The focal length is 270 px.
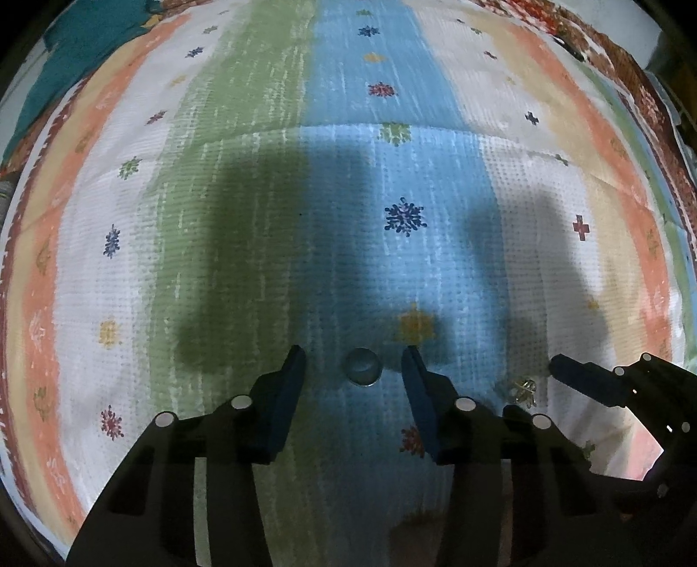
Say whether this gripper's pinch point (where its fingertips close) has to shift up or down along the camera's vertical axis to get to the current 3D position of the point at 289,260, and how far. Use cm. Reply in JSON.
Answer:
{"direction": "up", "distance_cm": 4.8}

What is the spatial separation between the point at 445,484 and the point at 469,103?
26.2 cm

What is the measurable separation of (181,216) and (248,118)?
0.265 ft

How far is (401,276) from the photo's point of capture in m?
0.132

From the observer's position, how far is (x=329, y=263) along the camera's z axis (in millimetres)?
131

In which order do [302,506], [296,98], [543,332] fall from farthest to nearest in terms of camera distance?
[296,98] > [543,332] > [302,506]

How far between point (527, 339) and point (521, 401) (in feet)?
0.120

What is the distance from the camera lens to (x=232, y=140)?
140 mm

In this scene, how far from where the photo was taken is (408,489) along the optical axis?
0.363ft

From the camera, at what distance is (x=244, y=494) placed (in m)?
0.044

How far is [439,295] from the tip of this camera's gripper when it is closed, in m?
0.054

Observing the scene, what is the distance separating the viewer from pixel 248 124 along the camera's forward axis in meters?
0.144

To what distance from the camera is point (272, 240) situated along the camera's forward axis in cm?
13.0

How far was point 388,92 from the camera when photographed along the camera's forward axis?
6.21 inches

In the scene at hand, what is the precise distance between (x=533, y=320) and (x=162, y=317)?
20.8 centimetres

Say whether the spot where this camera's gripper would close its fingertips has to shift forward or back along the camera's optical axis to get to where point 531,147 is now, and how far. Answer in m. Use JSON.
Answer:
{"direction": "forward", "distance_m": 0.024}

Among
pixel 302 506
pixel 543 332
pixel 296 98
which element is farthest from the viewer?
pixel 296 98

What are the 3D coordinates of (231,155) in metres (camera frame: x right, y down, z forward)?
(-0.075, -0.081, 0.137)

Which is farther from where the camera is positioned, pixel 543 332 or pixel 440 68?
pixel 440 68

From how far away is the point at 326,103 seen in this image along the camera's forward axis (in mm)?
152

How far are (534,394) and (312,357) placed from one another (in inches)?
5.16

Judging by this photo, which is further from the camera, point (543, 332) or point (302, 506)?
point (543, 332)

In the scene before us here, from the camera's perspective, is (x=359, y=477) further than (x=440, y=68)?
No

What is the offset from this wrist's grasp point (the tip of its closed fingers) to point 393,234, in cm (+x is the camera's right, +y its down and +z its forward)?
(2.1, -6.2, 0.5)

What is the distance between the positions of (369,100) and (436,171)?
7.3 centimetres

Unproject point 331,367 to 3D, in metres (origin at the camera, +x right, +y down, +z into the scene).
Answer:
(-0.010, 0.037, 0.121)

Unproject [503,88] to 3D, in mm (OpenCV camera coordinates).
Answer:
(143, -190, 171)
